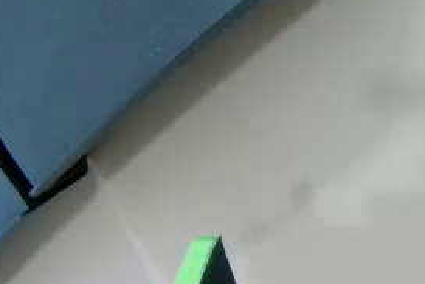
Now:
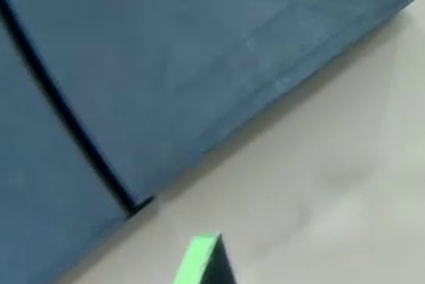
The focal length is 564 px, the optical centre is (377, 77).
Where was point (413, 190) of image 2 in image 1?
out of view
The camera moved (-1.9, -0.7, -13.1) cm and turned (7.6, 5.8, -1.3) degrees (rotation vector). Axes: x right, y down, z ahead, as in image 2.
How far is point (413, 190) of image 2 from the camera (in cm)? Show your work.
Same point in image 1: out of view, so can't triangulate
Estimated depth ~ 37.4 cm
